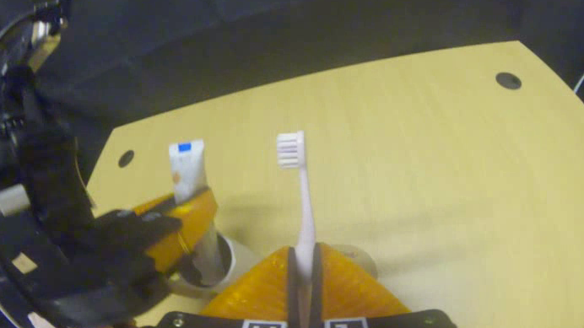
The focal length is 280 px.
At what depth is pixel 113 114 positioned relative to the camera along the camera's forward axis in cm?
77.9

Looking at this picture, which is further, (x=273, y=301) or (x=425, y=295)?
(x=425, y=295)

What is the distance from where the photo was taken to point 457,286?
0.842 feet

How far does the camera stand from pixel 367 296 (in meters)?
0.096

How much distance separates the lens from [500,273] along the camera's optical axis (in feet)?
0.782

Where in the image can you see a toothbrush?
(304, 206)

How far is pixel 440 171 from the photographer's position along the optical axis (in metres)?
0.367

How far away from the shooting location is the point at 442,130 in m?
0.409

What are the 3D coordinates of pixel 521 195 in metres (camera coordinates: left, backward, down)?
(-0.315, -0.284, 0.052)

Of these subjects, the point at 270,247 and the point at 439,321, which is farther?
the point at 270,247

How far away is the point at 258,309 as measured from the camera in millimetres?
89

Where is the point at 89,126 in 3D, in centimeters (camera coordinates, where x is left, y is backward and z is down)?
(71.2, -77.5, -14.5)

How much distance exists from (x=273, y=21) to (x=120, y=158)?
0.608 meters

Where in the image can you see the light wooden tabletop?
(481, 180)

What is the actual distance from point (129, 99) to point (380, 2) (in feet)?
2.451

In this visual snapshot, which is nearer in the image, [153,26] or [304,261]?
[304,261]

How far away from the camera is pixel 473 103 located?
41.2cm

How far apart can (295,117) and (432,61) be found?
340mm

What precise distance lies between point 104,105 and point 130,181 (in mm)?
355

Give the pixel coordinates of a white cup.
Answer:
[226, 265]
